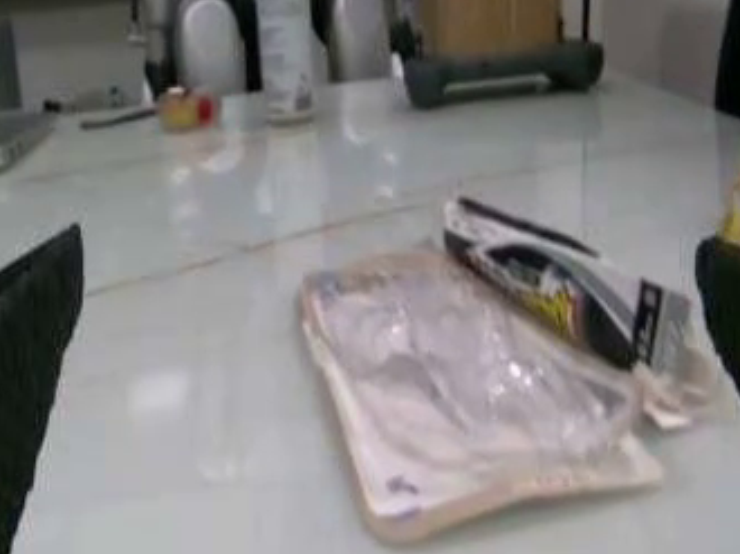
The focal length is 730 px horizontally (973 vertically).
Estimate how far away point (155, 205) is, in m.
0.576
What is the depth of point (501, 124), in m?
0.691
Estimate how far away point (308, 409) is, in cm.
32.1
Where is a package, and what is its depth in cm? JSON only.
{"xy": [478, 384], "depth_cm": 30.5}
